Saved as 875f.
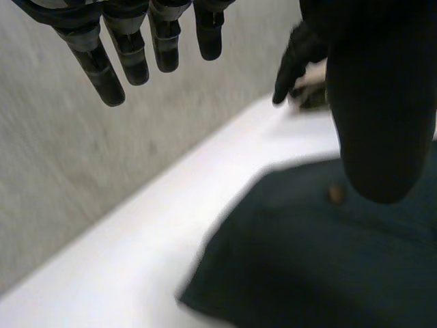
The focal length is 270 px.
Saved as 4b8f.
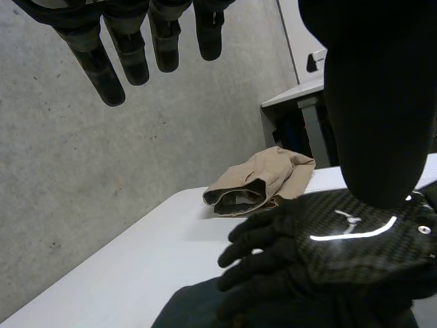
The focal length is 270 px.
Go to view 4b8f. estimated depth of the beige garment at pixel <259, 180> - 562 millimetres
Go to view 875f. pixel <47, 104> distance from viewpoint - 546 millimetres
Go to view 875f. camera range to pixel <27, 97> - 525 millimetres
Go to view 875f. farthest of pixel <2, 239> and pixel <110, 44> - pixel <110, 44>
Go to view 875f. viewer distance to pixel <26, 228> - 531 millimetres
